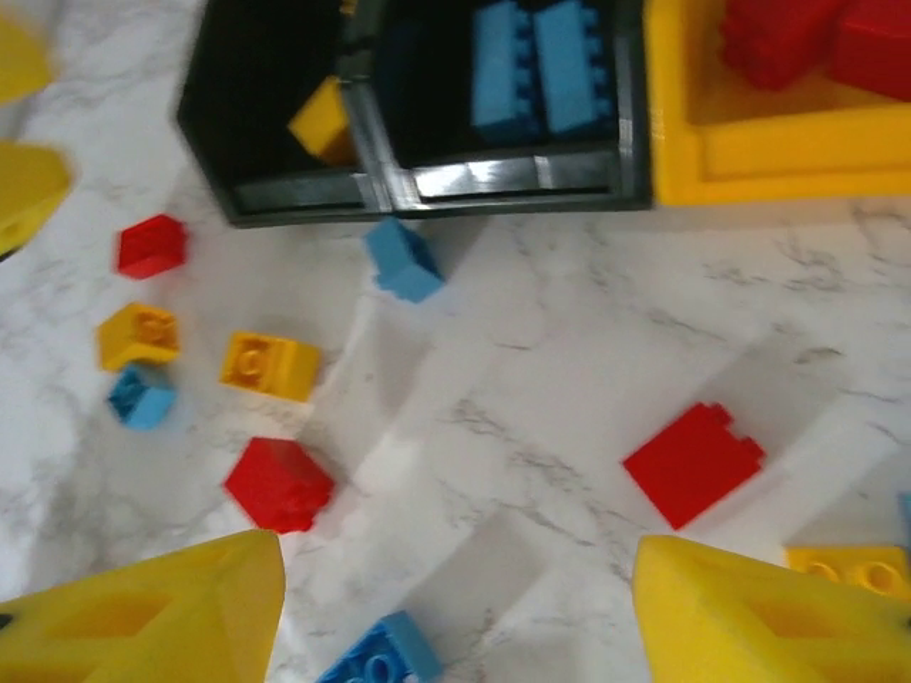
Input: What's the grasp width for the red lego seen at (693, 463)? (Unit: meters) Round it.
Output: approx. 0.04 m
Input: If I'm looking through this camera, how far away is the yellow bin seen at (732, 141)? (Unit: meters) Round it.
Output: approx. 0.19 m
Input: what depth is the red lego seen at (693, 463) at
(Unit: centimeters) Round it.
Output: approx. 20 cm
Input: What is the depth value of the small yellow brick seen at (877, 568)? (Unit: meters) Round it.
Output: approx. 0.17 m
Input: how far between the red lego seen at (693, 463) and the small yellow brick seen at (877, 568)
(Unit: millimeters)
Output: approx. 59 mm
